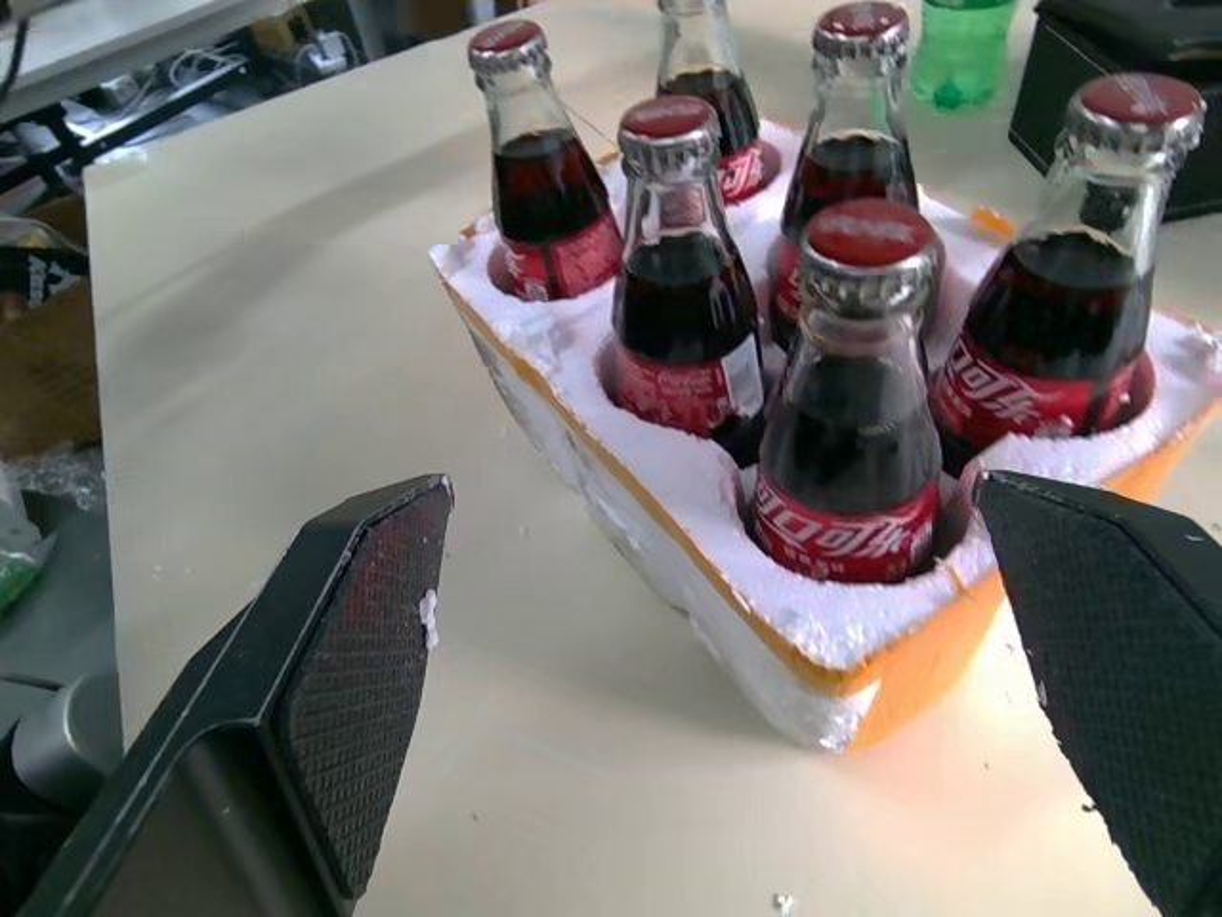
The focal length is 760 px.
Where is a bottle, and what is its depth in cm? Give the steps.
Position in the image: (1041, 363)
Opposite edges: (1006, 249), (1148, 316)
Size in pixels = sqrt((1148 - 1006)^2 + (316 - 249)^2) = 157 px
Real size: about 4.1 cm
Depth = focal length * real size / size in pixels = 760 * 4.1 / 157 = 19.8 cm
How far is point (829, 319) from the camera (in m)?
0.16
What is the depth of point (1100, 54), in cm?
38.6
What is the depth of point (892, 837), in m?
0.23
